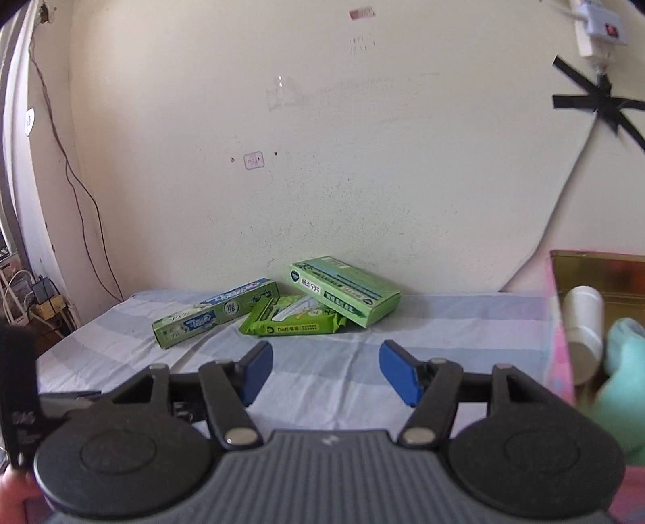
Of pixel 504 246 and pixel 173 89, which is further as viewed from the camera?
pixel 173 89

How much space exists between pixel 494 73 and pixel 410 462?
0.384m

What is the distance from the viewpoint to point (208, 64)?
35.3 cm

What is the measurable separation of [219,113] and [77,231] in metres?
0.543

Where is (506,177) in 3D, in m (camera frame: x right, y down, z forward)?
(0.212, -0.121, 0.302)

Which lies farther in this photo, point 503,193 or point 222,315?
point 222,315

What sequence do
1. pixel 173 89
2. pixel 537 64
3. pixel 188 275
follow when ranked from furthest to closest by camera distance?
pixel 188 275 > pixel 173 89 > pixel 537 64

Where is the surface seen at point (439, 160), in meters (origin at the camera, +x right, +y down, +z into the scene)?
(0.131, -0.141, 0.325)

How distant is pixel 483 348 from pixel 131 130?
27.13 inches

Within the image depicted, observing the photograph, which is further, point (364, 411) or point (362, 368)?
point (362, 368)

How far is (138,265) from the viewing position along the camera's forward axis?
0.606m

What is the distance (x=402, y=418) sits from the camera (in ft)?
0.687

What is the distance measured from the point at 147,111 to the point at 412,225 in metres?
0.515

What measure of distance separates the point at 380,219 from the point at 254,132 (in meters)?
0.219

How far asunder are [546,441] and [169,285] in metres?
0.679

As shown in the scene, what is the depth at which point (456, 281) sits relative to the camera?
15.05 inches

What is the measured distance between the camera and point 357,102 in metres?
0.325

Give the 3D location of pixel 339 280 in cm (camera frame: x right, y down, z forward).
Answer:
(1.1, 0.3, 36.0)

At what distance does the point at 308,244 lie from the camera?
1.428ft

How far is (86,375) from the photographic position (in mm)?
315

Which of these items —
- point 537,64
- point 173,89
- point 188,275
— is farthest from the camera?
point 188,275

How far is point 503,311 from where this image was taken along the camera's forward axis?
315 millimetres

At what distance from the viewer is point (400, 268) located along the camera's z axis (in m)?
0.404
